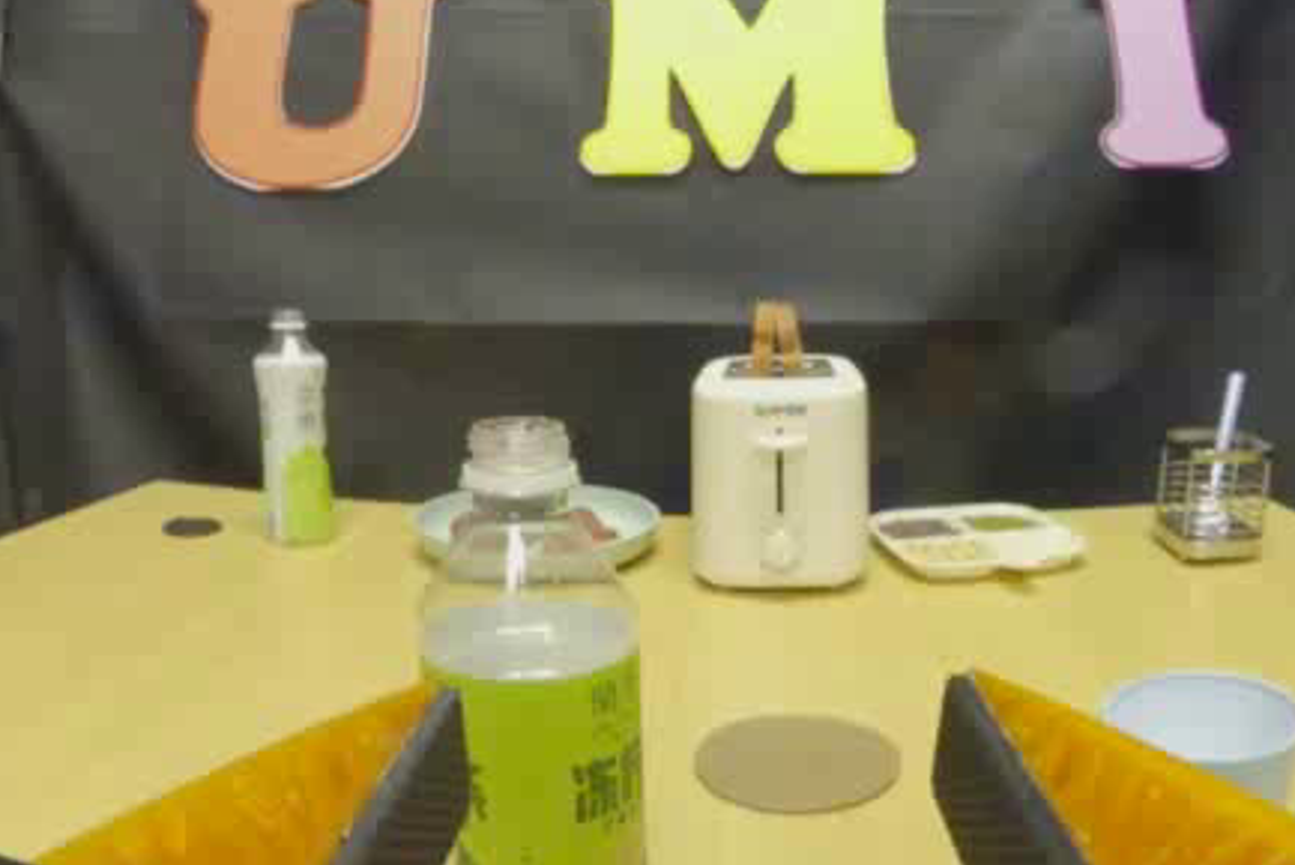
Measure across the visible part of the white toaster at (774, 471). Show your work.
Physical size ≈ 12.3 cm
Endpoints: (692, 471), (868, 471)
Size in the image = 868 - 692 = 176 px
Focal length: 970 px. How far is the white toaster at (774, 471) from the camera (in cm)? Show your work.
Distance = focal length × physical size / size in the image = 970 × 12.3 / 176 = 67.8 cm
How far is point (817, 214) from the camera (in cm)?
91.0
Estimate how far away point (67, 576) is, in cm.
57.2
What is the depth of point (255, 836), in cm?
9.2
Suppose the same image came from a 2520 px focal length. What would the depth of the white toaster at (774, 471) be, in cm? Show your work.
Distance = focal length × physical size / size in the image = 2520 × 12.3 / 176 = 176.1 cm
